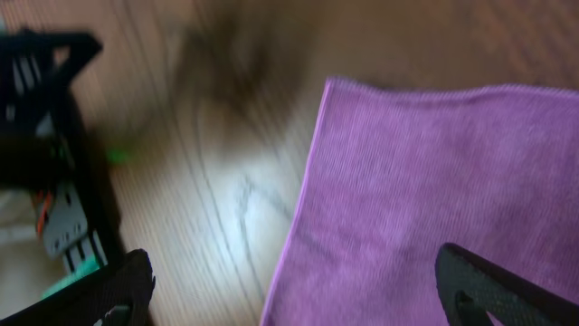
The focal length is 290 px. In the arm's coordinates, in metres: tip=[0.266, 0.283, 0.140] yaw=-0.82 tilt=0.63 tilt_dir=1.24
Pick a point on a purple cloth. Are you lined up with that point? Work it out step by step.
Purple cloth: at (441, 167)
Spot straight below the gripper: (347, 225)
Error right in the picture: about 0.069 m
Error up in the picture: about 0.045 m
Picture right, in the arm's axes = (cos(yaw), sin(yaw)) = (cos(-0.82), sin(-0.82)) = (0.682, -0.731)
Picture up, in the arm's axes = (-sin(yaw), cos(yaw)) = (0.731, 0.682)
Move = error right * picture right + error up * picture up = 0.069 * (0.682, -0.731) + 0.045 * (0.731, 0.682) = (0.080, -0.020) m
New position = tip + move = (0.266, 0.283) + (0.080, -0.020) = (0.346, 0.263) m
Length of the move = sqrt(0.080^2 + (-0.020)^2) = 0.082 m
Lined up (within 0.02 m)? 0.082 >= 0.02, so no
